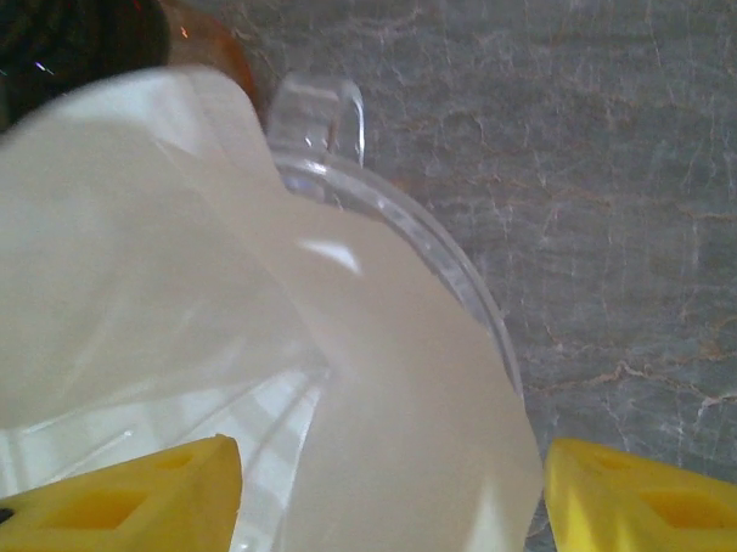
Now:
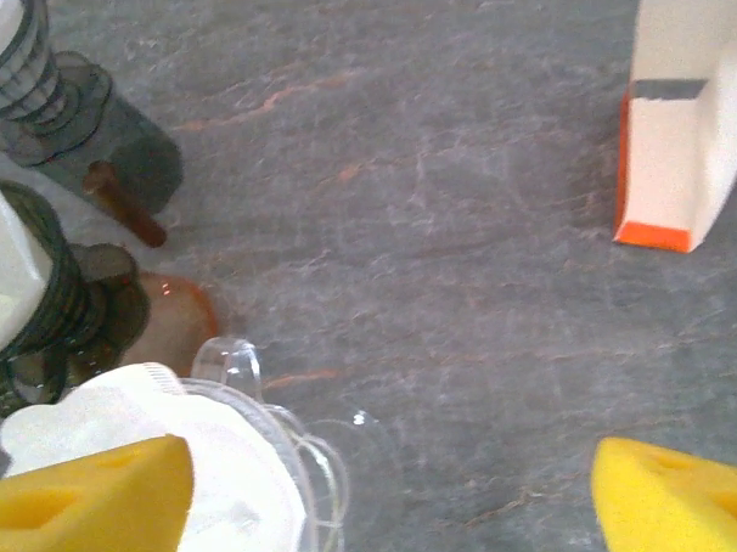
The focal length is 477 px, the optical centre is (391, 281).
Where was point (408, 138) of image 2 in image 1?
out of view
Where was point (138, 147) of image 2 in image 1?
out of view
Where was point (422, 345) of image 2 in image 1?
[532, 169]
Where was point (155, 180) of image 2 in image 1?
out of view
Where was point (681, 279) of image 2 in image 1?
out of view
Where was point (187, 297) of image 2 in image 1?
[215, 45]
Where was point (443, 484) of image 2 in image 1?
[524, 342]
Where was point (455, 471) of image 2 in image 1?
[543, 330]
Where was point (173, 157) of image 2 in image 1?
out of view
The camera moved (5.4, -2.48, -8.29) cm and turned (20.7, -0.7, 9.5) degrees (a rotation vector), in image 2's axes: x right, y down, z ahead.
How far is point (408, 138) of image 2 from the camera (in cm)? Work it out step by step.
Match in image 1: out of view, so can't triangulate
Estimated depth: about 40.6 cm
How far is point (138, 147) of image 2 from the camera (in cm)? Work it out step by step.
Match in image 1: out of view, so can't triangulate
Estimated depth: about 37.5 cm
